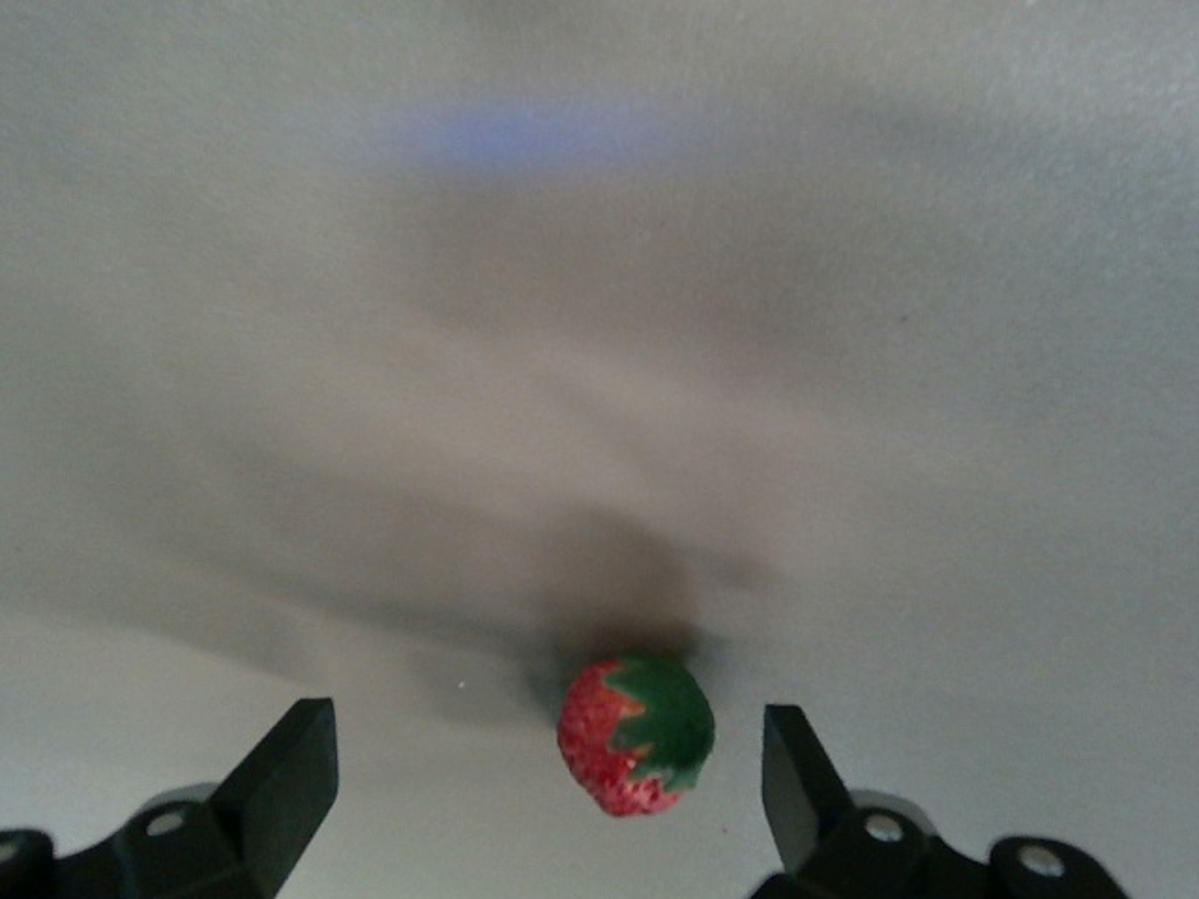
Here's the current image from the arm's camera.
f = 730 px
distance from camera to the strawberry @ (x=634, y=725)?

5.6 in.

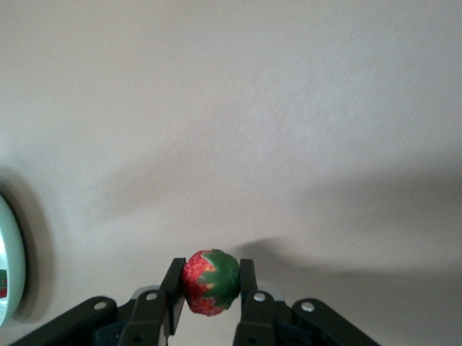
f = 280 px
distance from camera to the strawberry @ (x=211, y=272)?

5.1 in.

